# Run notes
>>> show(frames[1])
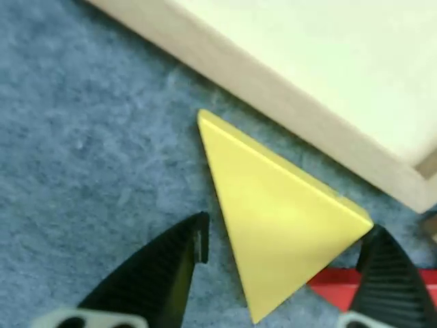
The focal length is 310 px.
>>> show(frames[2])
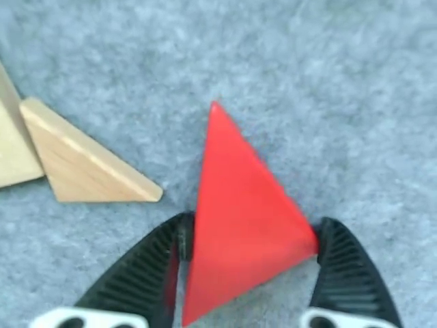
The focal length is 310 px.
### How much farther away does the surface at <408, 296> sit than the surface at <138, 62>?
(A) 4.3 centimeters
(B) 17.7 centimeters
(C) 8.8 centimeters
(A)

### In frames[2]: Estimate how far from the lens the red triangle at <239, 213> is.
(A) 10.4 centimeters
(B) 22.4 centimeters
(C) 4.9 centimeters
(A)

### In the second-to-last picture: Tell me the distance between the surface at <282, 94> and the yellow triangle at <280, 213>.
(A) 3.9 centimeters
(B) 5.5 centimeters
(A)

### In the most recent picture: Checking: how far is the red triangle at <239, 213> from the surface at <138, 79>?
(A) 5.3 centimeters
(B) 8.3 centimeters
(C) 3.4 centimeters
(A)

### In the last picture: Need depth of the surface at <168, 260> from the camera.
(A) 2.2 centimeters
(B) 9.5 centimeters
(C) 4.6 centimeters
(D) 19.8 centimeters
(B)

